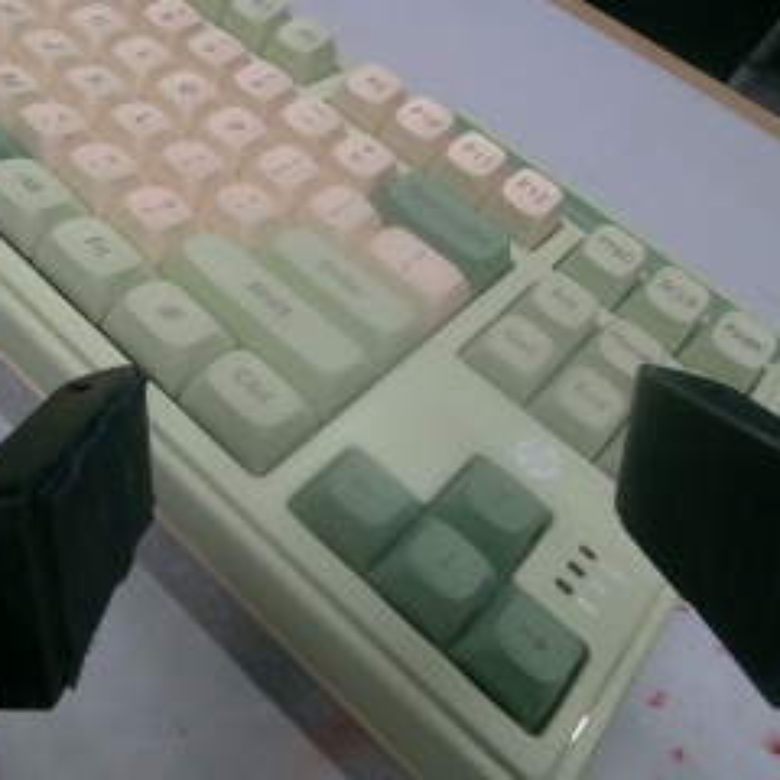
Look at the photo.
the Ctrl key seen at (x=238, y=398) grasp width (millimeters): 22
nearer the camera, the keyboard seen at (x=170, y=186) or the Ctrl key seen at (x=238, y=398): Ctrl key
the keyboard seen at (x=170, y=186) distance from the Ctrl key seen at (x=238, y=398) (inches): 2.6
